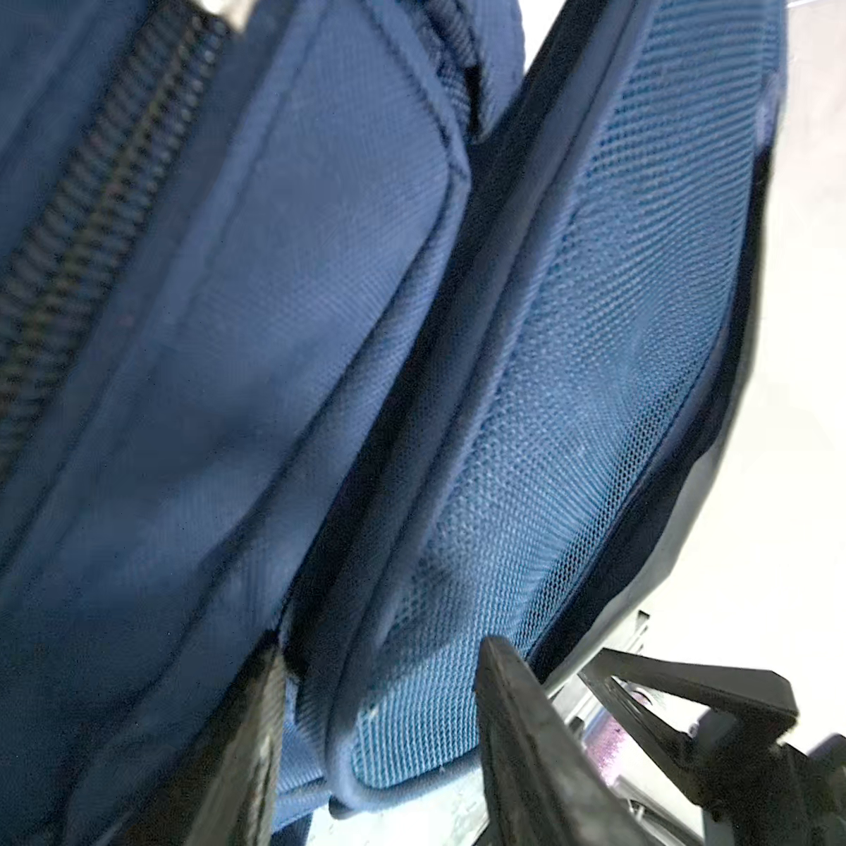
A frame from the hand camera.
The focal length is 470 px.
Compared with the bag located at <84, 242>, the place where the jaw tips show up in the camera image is lower.
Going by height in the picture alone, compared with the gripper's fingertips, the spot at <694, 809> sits lower.
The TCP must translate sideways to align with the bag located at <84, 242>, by 3.2 centimeters left.
